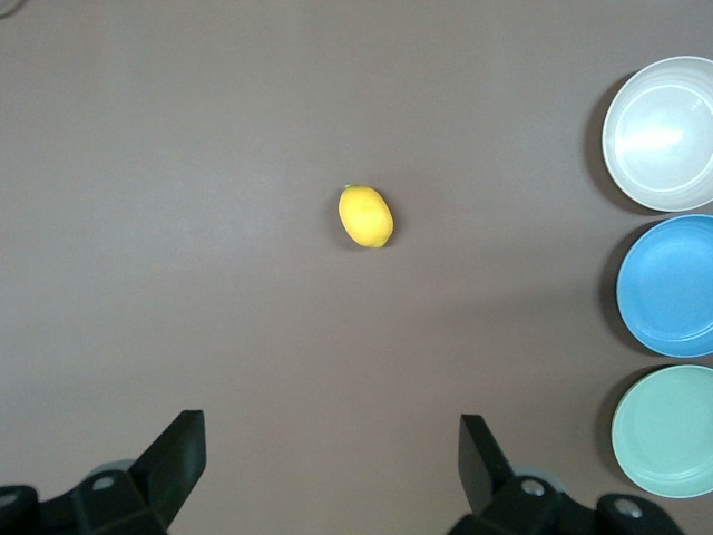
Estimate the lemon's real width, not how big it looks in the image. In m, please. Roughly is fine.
0.07 metres

